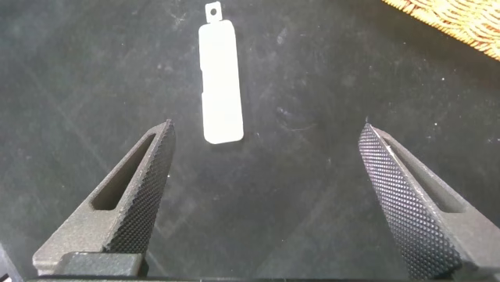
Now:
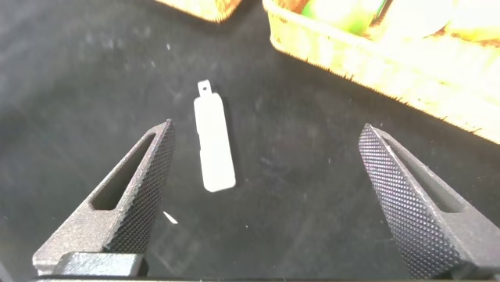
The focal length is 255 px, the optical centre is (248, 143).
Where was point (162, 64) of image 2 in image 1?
out of view
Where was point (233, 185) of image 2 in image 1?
[240, 138]
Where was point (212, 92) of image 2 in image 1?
[223, 17]
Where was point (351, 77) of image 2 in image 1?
[412, 10]
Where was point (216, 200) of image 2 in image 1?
[219, 156]
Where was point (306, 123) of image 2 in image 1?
[341, 68]
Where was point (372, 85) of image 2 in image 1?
[440, 22]
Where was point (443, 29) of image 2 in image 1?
out of view
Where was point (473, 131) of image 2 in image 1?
out of view
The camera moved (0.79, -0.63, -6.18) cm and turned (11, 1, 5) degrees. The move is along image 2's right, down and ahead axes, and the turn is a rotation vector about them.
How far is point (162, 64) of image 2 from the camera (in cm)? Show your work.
Match in image 1: out of view, so can't triangulate
Estimated depth ≈ 39.8 cm
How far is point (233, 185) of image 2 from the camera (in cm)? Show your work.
Match in image 1: (240, 138)
Lens distortion: small
Without the rotation = (240, 138) rotated by (-11, -1, -5) degrees = (237, 188)
Disparity in x = 237 − 233 = 4 px, too small to triangulate
Estimated depth ≈ 30.1 cm
